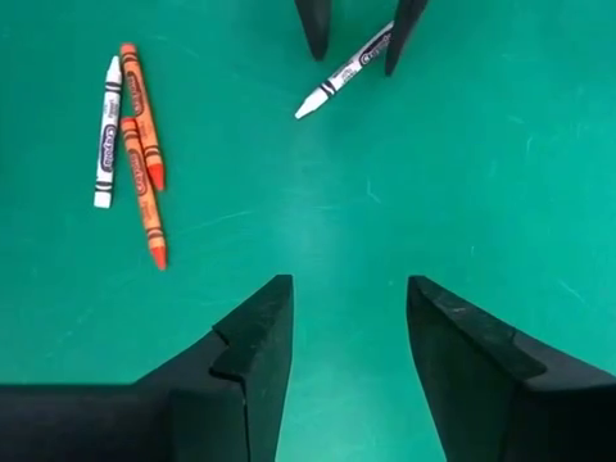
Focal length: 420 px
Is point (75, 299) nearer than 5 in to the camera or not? No
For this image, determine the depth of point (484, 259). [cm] 21.9 cm
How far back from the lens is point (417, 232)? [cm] 22.4 cm
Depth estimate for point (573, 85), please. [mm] 221 mm
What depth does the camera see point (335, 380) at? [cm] 22.3 cm
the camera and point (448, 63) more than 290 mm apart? No
